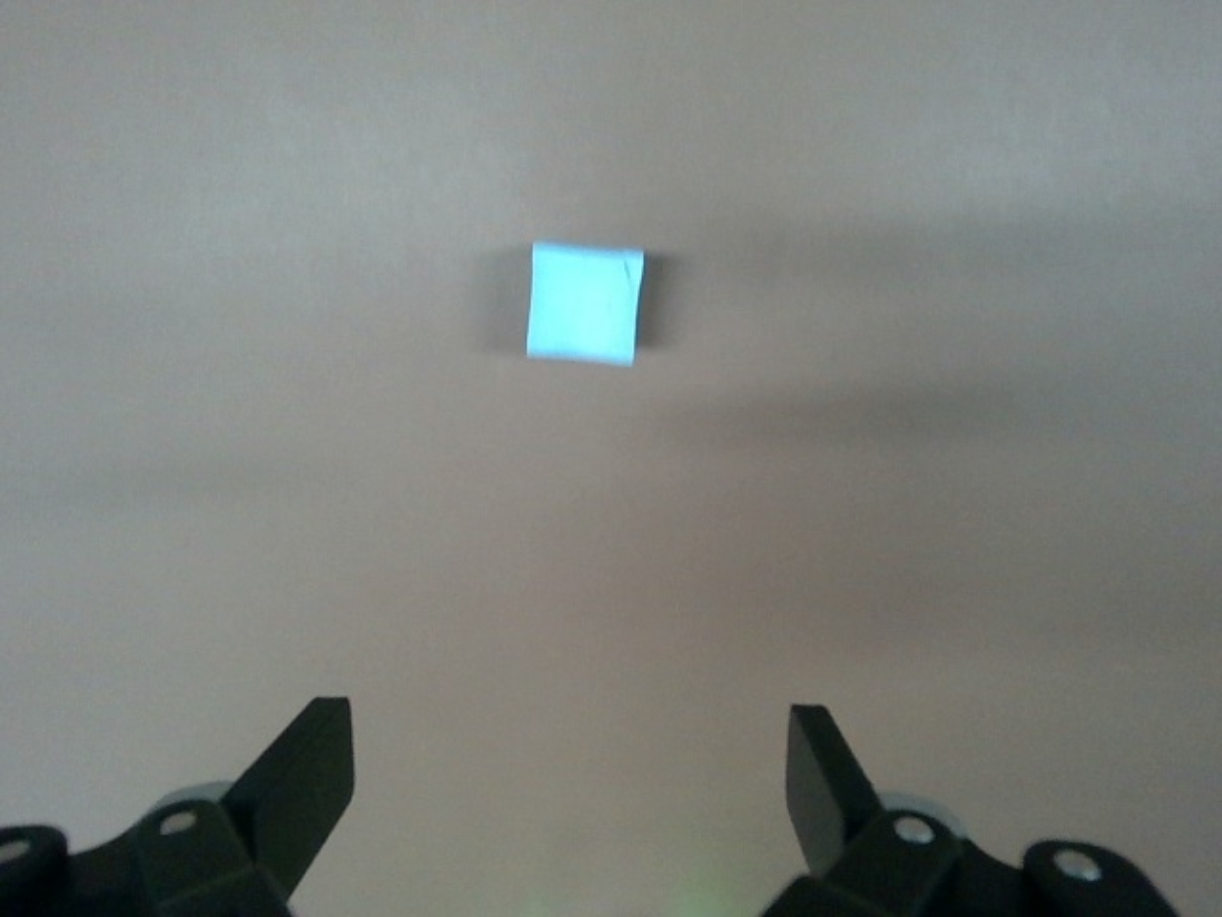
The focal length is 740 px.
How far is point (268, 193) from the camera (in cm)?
44.7
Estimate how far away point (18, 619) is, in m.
0.55
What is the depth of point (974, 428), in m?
0.48
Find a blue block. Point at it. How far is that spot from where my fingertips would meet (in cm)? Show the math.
Where the fingertips would meet: pixel (570, 746), depth ≈ 16.4 cm
Blue block: pixel (583, 287), depth ≈ 40.8 cm
Ahead = object depth - fingertip depth = 40.8 - 16.4 = 24.4 cm
Right of the fingertips ≈ -0.8 cm
Down from the fingertips ≈ -16.1 cm
Straight-line distance = sqrt(ahead^2 + right^2 + down^2) = sqrt(24.4^2 + (-0.8)^2 + (-16.1)^2) = 29.2 cm
